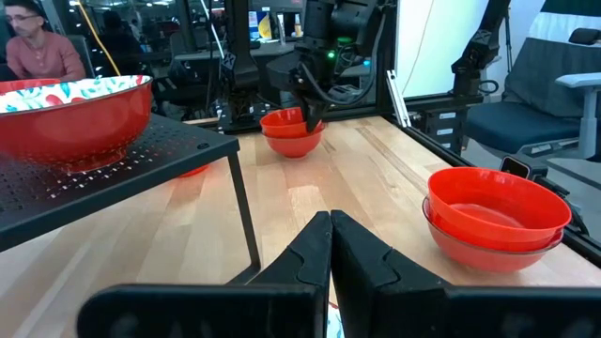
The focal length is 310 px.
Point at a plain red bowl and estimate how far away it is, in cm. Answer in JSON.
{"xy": [495, 207], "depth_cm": 33.5}
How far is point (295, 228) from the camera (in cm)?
38.8
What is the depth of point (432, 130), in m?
0.834
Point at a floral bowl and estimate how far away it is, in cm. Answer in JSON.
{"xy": [71, 122], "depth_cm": 18.9}
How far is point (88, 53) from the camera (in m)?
1.775
